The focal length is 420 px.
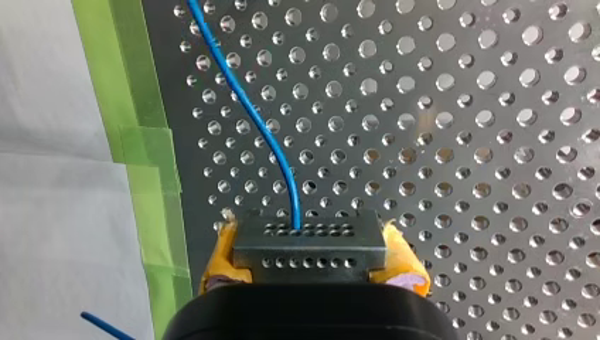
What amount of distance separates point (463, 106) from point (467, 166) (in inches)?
1.32

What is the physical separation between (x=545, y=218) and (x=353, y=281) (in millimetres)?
171

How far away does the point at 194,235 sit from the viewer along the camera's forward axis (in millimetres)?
309

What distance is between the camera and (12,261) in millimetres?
395

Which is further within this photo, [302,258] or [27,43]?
[27,43]

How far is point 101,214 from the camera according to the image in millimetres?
331

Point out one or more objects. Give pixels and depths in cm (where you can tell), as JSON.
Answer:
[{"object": "blue cable", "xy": [246, 106]}, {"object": "perforated table", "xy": [460, 142], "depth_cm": 23.5}]

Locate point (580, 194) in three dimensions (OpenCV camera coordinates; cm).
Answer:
(14.8, 0.7, 22.7)

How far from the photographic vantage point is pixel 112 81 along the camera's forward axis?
0.283m

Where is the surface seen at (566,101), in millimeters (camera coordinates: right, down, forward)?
(132, -40, 213)

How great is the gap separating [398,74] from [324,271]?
0.150 metres

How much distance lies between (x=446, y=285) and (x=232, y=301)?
217 mm

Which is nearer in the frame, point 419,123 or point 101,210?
point 419,123

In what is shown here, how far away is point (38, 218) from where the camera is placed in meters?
0.357

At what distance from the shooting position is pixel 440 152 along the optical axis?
24.1 centimetres

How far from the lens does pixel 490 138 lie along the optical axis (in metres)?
0.229

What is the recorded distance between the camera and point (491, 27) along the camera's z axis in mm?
212
